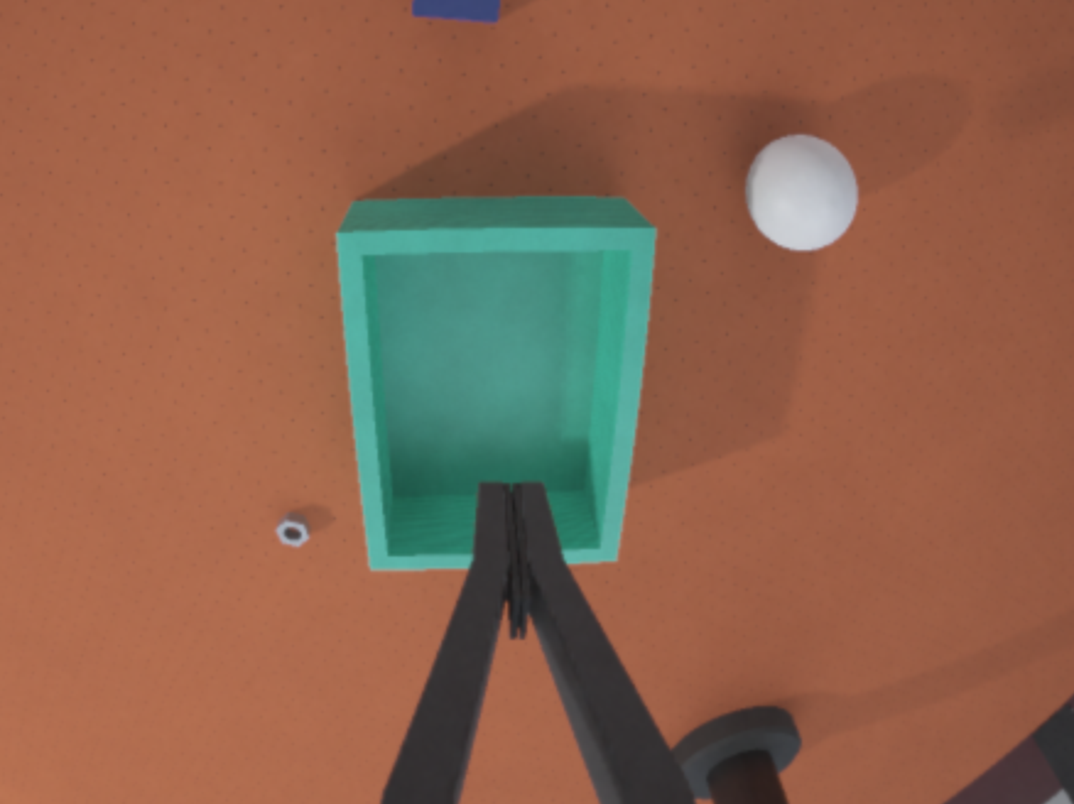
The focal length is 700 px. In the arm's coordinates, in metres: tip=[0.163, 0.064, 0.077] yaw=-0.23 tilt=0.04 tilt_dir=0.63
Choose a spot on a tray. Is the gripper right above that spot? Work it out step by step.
Tray: pixel (494, 364)
Spot straight below the gripper: (486, 338)
Offset right in the image ≈ 0.003 m
Offset up in the image ≈ -0.010 m
Image right, in the arm's axes = (cos(yaw), sin(yaw)) = (cos(-0.23), sin(-0.23)) = (0.974, -0.228)
Image up, in the arm's axes = (-sin(yaw), cos(yaw)) = (0.228, 0.974)
Move = offset right × image right + offset up × image up = 0.003 × (0.974, -0.228) + (-0.010) × (0.228, 0.974) = (0.001, -0.010) m
Target = tip + move = (0.163, 0.064) + (0.001, -0.010) = (0.164, 0.054) m
Length of the move = √(0.001² + (-0.010)²) = 0.010 m
Lined up (within 0.02 m)? 0.010 < 0.02, so yes
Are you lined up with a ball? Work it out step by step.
Ball: pixel (800, 192)
Spot straight below the gripper: (486, 338)
Offset right in the image ≈ 0.096 m
Offset up in the image ≈ 0.068 m
Image right, in the arm's axes = (cos(yaw), sin(yaw)) = (cos(-0.23), sin(-0.23)) = (0.974, -0.228)
Image up, in the arm's axes = (-sin(yaw), cos(yaw)) = (0.228, 0.974)
Move = offset right × image right + offset up × image up = 0.096 × (0.974, -0.228) + 0.068 × (0.228, 0.974) = (0.109, 0.044) m
Target = tip + move = (0.163, 0.064) + (0.109, 0.044) = (0.272, 0.108) m
Length of the move = √(0.109² + 0.044²) = 0.118 m
Lined up (within 0.02 m)? 0.118 ≥ 0.02, so no
